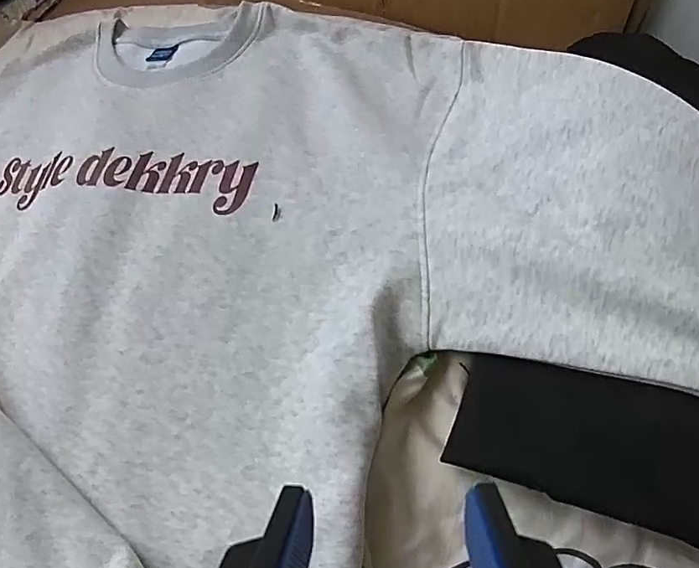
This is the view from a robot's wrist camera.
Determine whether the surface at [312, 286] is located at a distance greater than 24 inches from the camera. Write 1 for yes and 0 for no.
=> 0
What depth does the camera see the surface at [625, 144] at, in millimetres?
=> 287 millimetres
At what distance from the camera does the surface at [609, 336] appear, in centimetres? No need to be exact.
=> 24 centimetres
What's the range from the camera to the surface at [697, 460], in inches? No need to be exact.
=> 9 inches
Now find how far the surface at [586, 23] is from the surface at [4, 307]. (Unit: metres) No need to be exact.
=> 0.52 metres
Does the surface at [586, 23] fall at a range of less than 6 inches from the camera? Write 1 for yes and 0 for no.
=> 0
